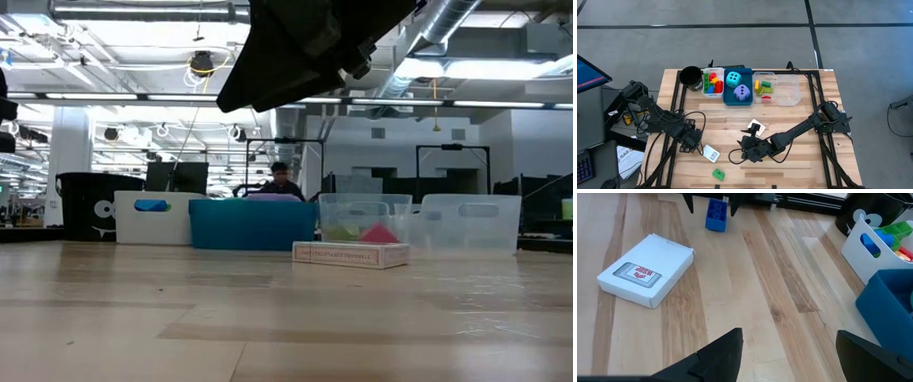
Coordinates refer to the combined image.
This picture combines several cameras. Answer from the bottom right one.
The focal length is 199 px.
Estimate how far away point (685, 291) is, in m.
0.25
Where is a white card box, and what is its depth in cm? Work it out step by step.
Position in the image: (646, 269)
Edges: (627, 252), (671, 288)
Size in pixels = √((671 - 627)² + (288 - 252)²) = 57 px
Physical size ≈ 6.6 cm
Distance from the camera = focal length × physical size / size in pixels = 199 × 6.6 / 57 = 23.0 cm
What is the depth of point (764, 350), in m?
0.24
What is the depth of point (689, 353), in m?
0.21
